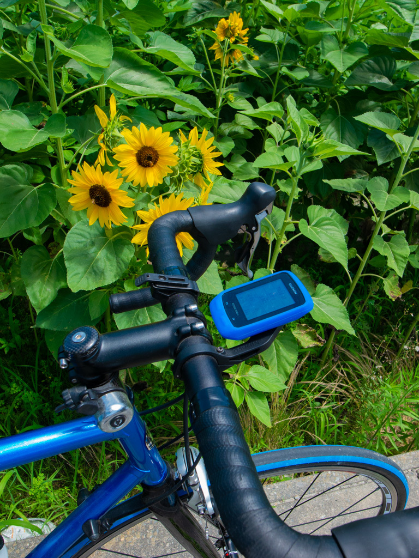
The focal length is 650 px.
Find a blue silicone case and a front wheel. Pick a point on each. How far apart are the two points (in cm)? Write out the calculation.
Blue silicone case: at (261, 323), depth ≈ 68.7 cm
Front wheel: at (330, 485), depth ≈ 151.0 cm
Difference in the image plane ≈ 49.1 cm
Depth difference = 151.0 − 68.7 = 82.3 cm
Distance = √(difference in the image plane² + depth difference²) = √(49.1² + 82.3²) = 95.8 cm
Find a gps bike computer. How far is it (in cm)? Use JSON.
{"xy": [259, 305], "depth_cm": 70.7}
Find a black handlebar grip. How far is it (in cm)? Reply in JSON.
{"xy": [230, 214], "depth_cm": 79.2}
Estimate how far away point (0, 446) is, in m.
0.723
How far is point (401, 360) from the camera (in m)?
1.798
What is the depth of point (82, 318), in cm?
125.4
